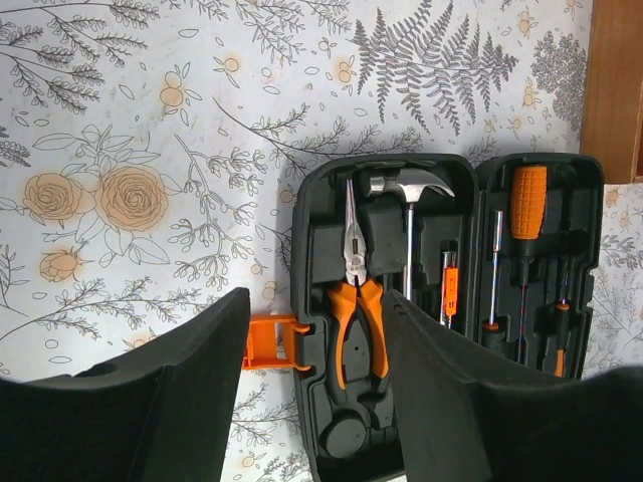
From the camera's view, does the hammer at 407,183 add to the count of things on the gripper's left side?
Options: no | yes
no
Suppose a light puff of air blows the fat orange-handled screwdriver at 529,178 slightly toward the camera's right. Do the fat orange-handled screwdriver at 529,178 and the hammer at 407,183 end up further apart or closer together?
Options: further apart | closer together
further apart
If the image is read out row by row starting from the top, is the pliers at 360,290 reached after the hammer at 407,183?
Options: yes | no
yes
